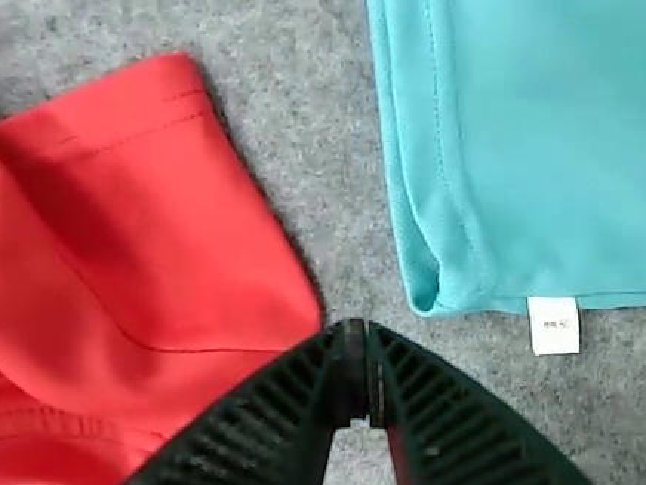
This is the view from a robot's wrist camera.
- Is the width of the small white label greater than 30 mm? Write 1 for yes and 0 for no.
= 0
- Seen from the wrist camera, is moving the small white label toward the crumpled red cotton shirt @ (97, 267) a move to the right or to the left?
= left
